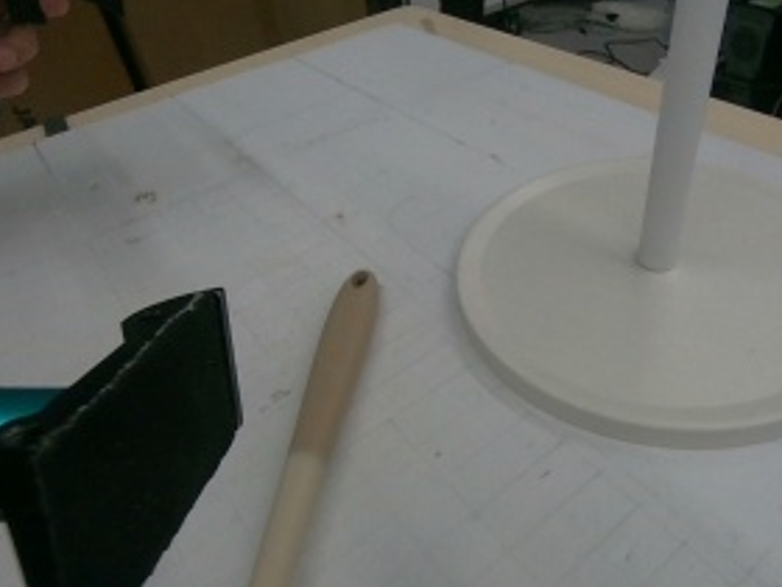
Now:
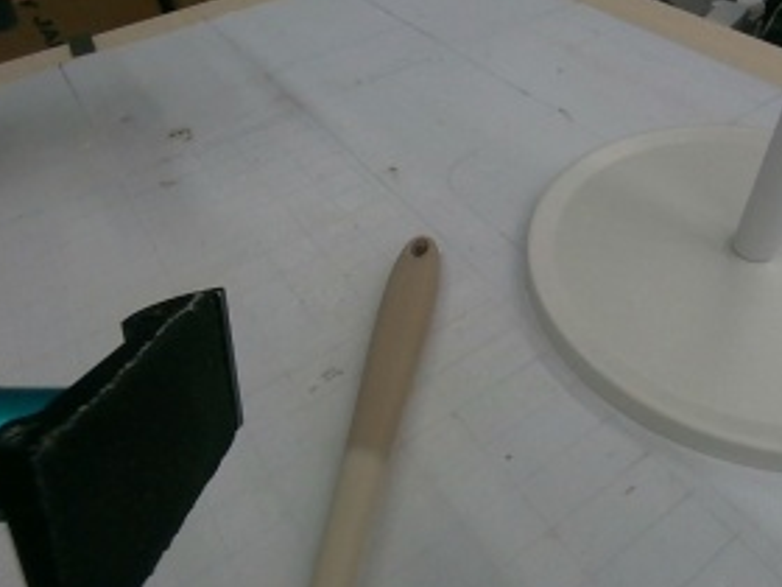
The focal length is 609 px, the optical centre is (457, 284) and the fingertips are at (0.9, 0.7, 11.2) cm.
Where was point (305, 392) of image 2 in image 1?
[256, 412]
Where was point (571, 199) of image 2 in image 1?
[496, 230]
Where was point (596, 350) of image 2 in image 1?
[515, 356]
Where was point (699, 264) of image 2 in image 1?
[609, 277]
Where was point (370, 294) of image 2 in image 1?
[315, 324]
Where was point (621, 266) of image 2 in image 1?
[539, 284]
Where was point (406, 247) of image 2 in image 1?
[347, 280]
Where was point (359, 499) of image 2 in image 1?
[300, 497]
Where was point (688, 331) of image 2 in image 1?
[597, 334]
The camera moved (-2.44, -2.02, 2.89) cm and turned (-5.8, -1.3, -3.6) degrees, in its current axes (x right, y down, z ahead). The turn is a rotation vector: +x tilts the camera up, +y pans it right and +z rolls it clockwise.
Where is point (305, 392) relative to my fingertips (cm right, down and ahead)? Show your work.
In image 1: (256, 412)
Lens distortion: small
With the camera's turn undone = (256, 412) rotated by (5.8, 1.3, 3.6) degrees = (269, 336)
Parallax in y = 336 - 392 = -56 px
Pixels from centre = 336 - 284 = 52 px
Depth = (focal length * move down - pixels from centre * move ahead) / parallax = (609 * (-2.02) - 52 * 2.89) / (-56) = (-1230.18 - 150.28) / (-56) = -1380.46 / (-56) = 24.7 cm
Right of the camera = (x - centre x) * depth / focal length = (305 - 457) * 24.7 / 609 = -6.2 cm
Down from the camera = (y - centre y) * depth / focal length = (392 - 284) * 24.7 / 609 = 4.4 cm
From the fingertips = (right, down, depth) - fingertips = (-6.2, 4.4, 24.7) - (0.9, 0.7, 11.2) = (-7.1, 3.7, 13.5) cm
If I closed now, would that point be between the fingertips? no
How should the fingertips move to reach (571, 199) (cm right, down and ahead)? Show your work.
In image 1: (496, 230)
Lens distortion: small
With the camera's turn undone = (496, 230) rotated by (5.8, 1.3, 3.6) degrees = (516, 170)
Parallax in x = 516 - 571 = -55 px
Pixels from centre = 516 - 457 = 59 px
Depth = (focal length * move right - pixels from centre * move ahead) / parallax = (609 * (-2.44) - 59 * 2.89) / (-55) = (-1485.96 - 170.51) / (-55) = -1656.47 / (-55) = 30.1 cm
Right of the camera = (x - centre x) * depth / focal length = (571 - 457) * 30.1 / 609 = 5.6 cm
Down from the camera = (y - centre y) * depth / focal length = (199 - 284) * 30.1 / 609 = -4.2 cm
From the fingertips = (right, down, depth) - fingertips = (5.6, -4.2, 30.1) - (0.9, 0.7, 11.2) = (4.7, -4.9, 18.9) cm
If I closed now, would that point be between the fingertips? no
